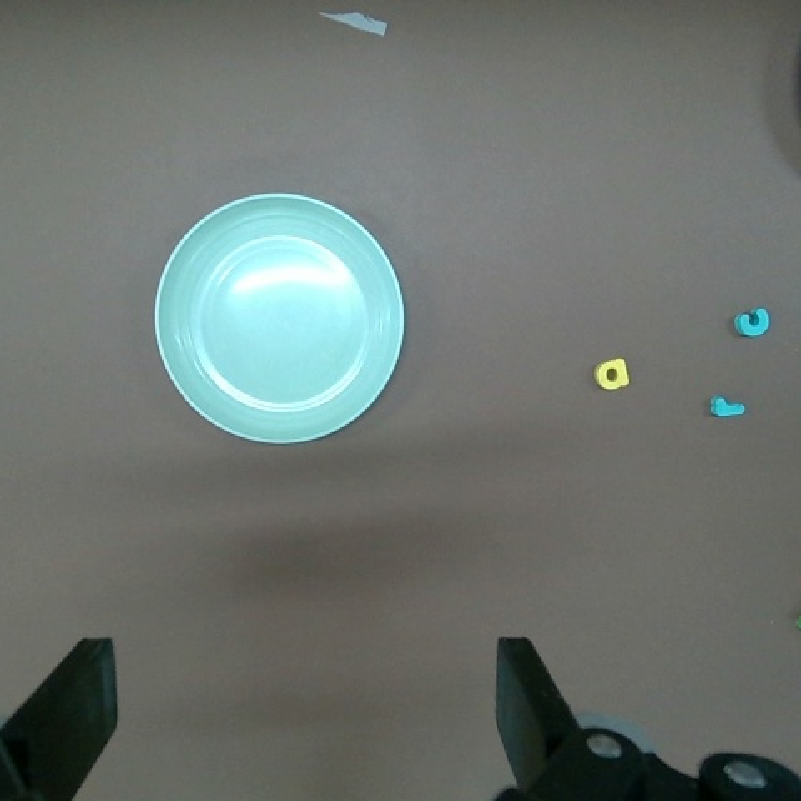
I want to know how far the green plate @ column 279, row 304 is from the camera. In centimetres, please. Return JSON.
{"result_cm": 53}
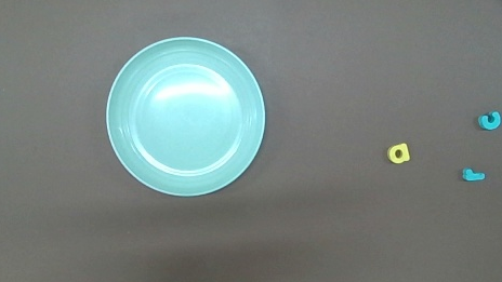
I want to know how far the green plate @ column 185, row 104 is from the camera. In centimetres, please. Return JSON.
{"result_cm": 54}
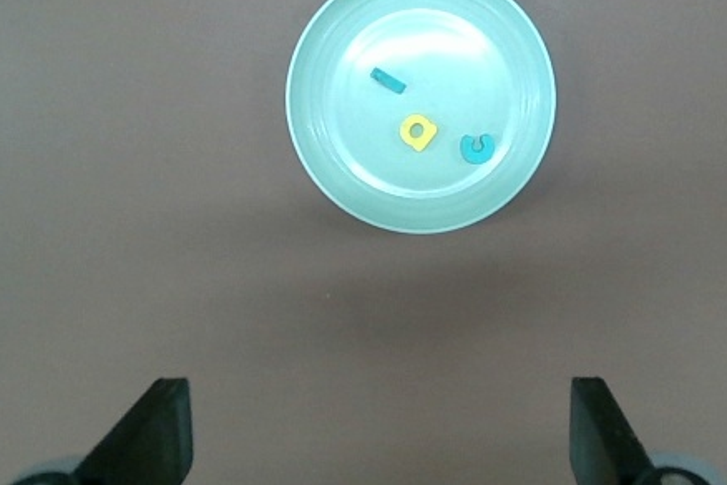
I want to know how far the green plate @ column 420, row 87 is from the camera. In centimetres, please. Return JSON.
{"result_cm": 49}
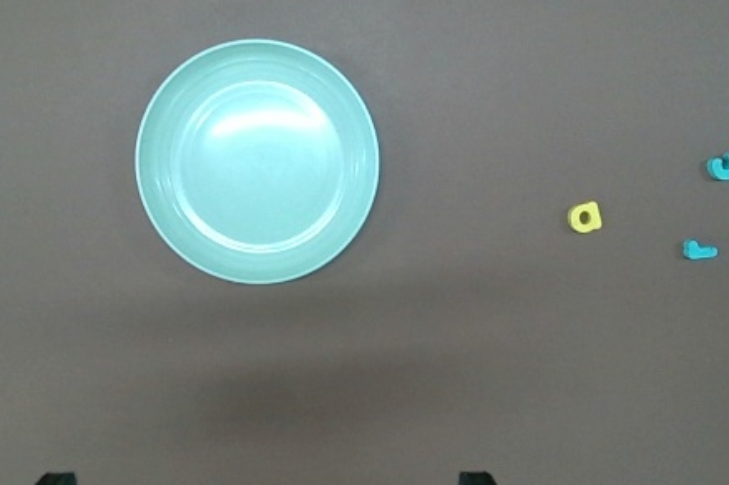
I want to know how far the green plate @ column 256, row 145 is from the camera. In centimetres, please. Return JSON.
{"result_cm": 54}
